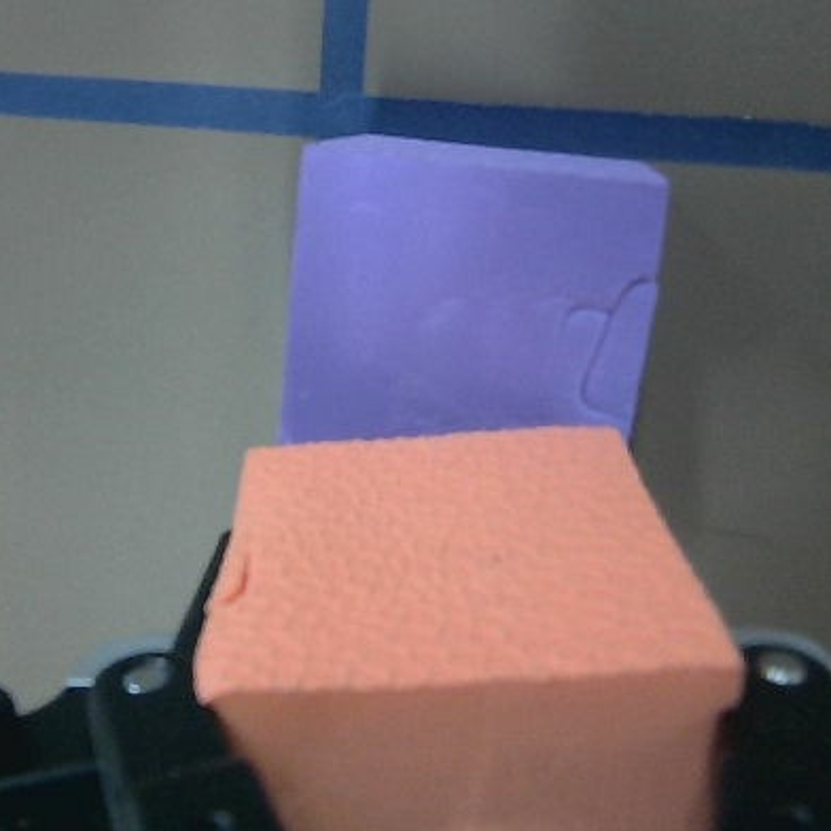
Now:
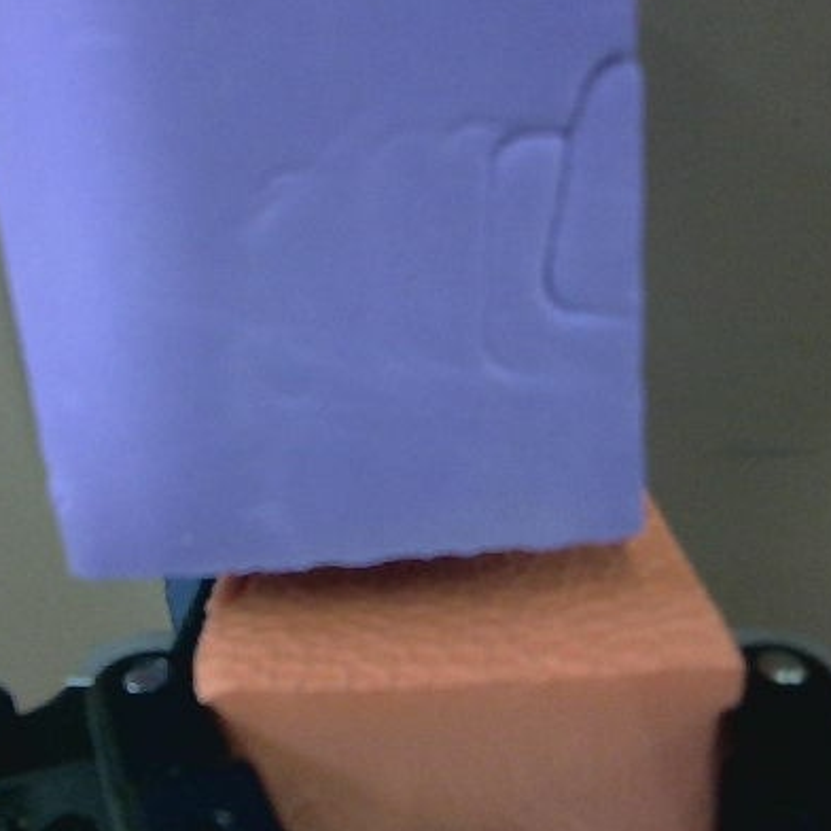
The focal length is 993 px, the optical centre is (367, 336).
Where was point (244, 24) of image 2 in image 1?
[446, 218]
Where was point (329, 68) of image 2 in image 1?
[486, 250]
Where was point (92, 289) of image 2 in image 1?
[331, 340]
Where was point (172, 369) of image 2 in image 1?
[364, 393]
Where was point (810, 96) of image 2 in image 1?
[801, 300]
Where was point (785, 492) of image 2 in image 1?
[740, 570]
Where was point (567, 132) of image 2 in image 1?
[610, 312]
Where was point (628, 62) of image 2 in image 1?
[652, 282]
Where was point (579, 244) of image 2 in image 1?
[605, 371]
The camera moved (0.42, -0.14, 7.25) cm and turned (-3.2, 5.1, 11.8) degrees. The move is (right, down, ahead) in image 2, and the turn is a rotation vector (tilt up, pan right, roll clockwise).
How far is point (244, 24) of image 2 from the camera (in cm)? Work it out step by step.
In image 1: (446, 218)
Lens distortion: small
Without the rotation = (446, 218) rotated by (3.2, -5.1, -11.8) degrees = (327, 157)
Disparity in y = 157 - 24 = 133 px
Pixels from centre = 157 - 336 = -179 px
Depth = (focal length · move down - pixels from centre · move ahead) / disparity = (993 · (-0.14) - (-179) · 7.25) / 133 = (-139.02 - (-1297.75)) / 133 = 1158.73 / 133 = 8.7 cm
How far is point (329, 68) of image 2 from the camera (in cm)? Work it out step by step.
In image 1: (486, 250)
Lens distortion: small
Without the rotation = (486, 250) rotated by (3.2, -5.1, -11.8) degrees = (372, 181)
Disparity in y = 181 - 68 = 113 px
Pixels from centre = 181 - 336 = -155 px
Depth = (focal length · move down - pixels from centre · move ahead) / disparity = (993 · (-0.14) - (-155) · 7.25) / 113 = (-139.02 - (-1123.75)) / 113 = 984.73 / 113 = 8.7 cm
